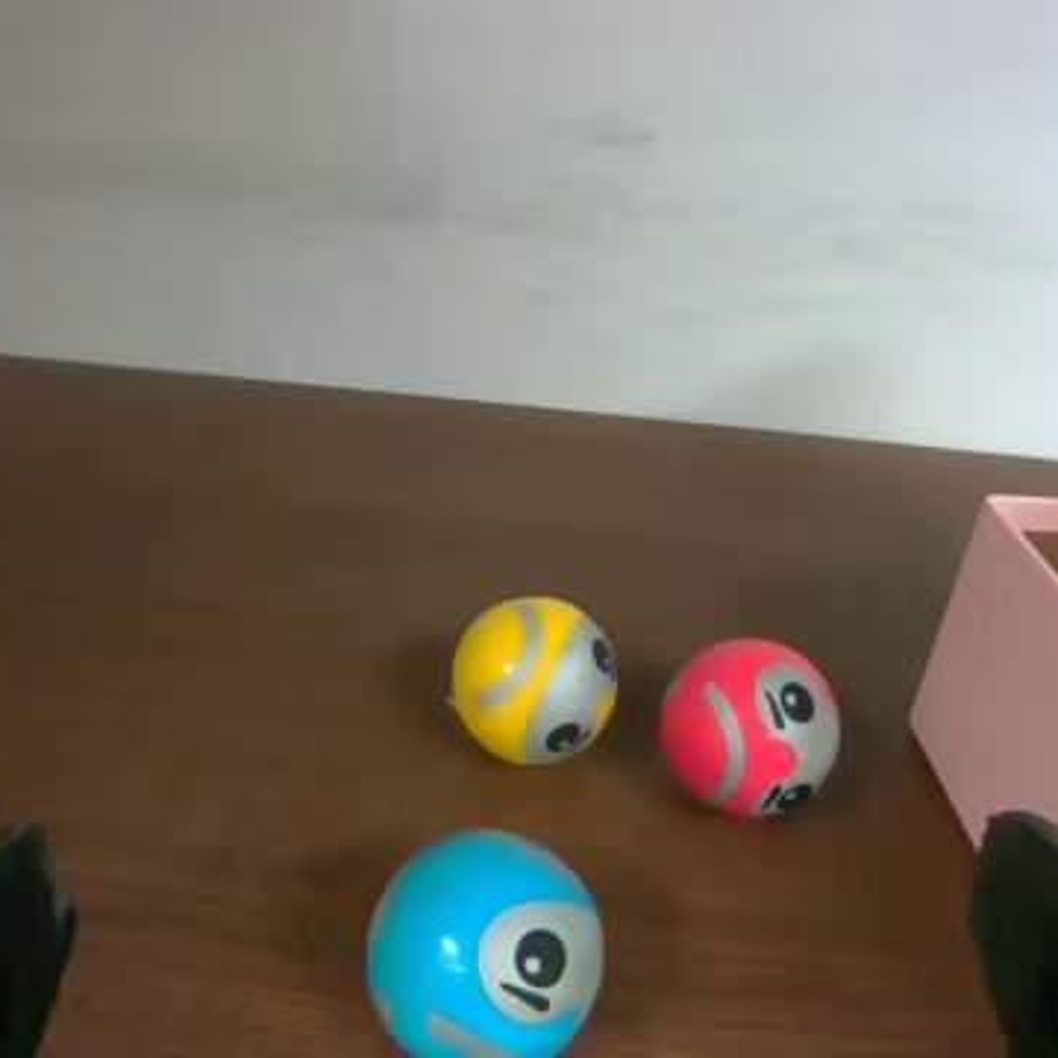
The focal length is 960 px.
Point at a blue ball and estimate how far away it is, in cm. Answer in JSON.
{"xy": [483, 927], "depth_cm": 22.1}
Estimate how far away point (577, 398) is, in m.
0.65
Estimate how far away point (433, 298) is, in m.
0.63
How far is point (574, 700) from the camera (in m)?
0.32
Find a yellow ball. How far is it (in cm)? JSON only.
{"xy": [536, 665], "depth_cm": 32.1}
